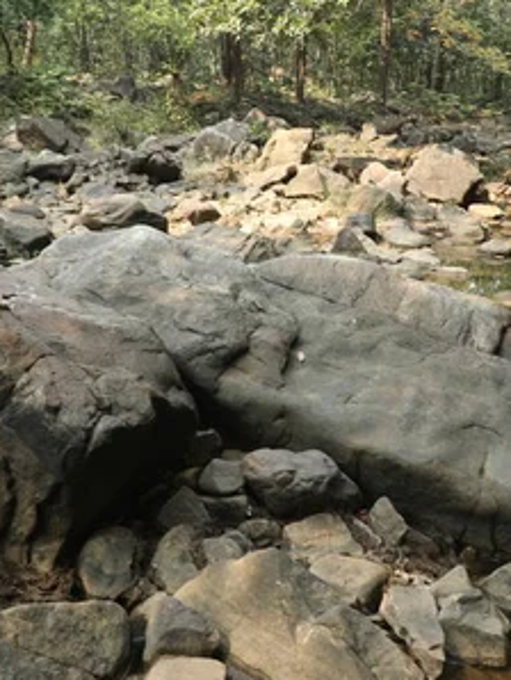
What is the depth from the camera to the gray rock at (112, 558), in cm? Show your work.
Edges: (111, 526), (111, 600)
True size across the line of sight ≈ 30.9 cm
Apparent size = 600 - 526 = 74 px
Focal length ≈ 770 px
Depth = focal length × true size / apparent size = 770 × 30.9 / 74 = 321.5 cm
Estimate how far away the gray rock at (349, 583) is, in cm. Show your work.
Edges: (309, 564), (382, 589)
True size across the line of sight ≈ 34.3 cm
Apparent size = √((382 - 309)² + (589 - 564)²) = 77 px
Depth = focal length × true size / apparent size = 770 × 34.3 / 77 = 343.0 cm
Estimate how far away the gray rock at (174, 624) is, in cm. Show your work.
Edges: (142, 638), (221, 638)
True size across the line of sight ≈ 29.3 cm
Apparent size = 221 - 142 = 79 px
Depth = focal length × true size / apparent size = 770 × 29.3 / 79 = 285.6 cm
